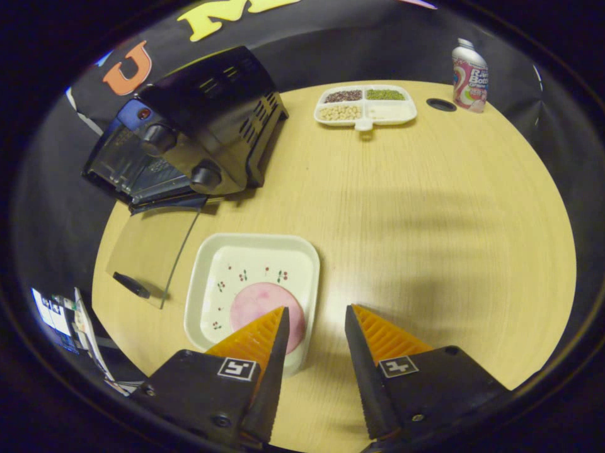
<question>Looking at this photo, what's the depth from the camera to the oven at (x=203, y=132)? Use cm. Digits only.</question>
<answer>14.3</answer>
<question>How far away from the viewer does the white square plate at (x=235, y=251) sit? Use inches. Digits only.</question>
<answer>8.1</answer>
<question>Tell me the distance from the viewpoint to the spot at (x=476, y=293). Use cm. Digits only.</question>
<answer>10.8</answer>
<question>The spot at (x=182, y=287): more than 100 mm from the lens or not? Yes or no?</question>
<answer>yes</answer>
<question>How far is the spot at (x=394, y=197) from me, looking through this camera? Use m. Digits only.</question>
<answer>0.172</answer>
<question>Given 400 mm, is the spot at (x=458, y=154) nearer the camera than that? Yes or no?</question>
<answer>yes</answer>
